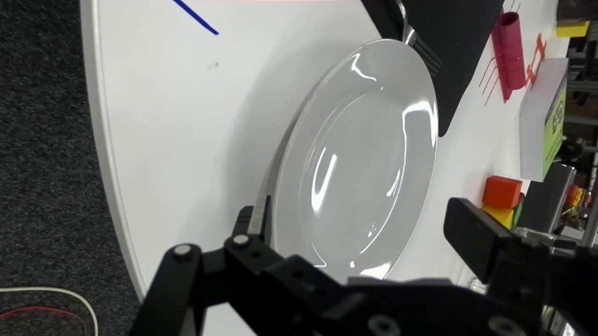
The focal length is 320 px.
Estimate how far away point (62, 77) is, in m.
0.716
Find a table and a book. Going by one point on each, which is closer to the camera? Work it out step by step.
Table: pixel (167, 139), depth ≈ 17.1 cm
Book: pixel (539, 122), depth ≈ 67.9 cm
Depths: 17.1 < 67.9
Closer to the camera: table
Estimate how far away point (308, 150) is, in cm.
23.2
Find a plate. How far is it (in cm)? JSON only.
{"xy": [360, 163], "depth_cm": 29.0}
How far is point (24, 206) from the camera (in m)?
0.722
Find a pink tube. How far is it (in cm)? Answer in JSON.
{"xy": [511, 51], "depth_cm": 48.4}
